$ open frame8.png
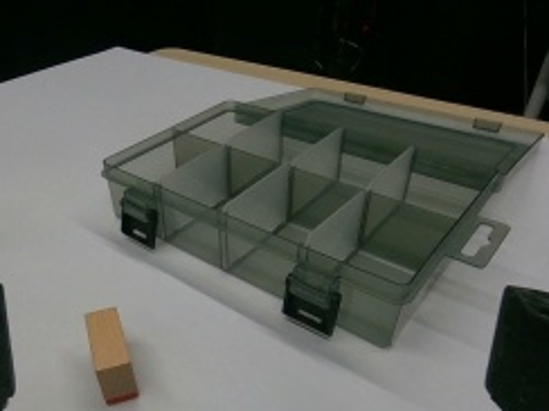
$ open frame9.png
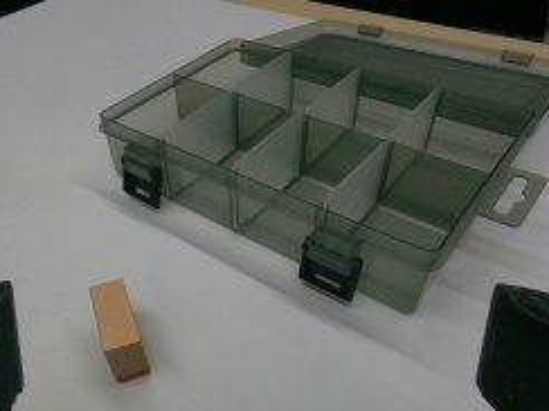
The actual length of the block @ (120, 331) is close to forty millimetres.
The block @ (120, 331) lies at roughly one hundred ninety-two millimetres from the camera.
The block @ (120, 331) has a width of fifteen millimetres.
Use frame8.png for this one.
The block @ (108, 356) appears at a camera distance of two hundred two millimetres.
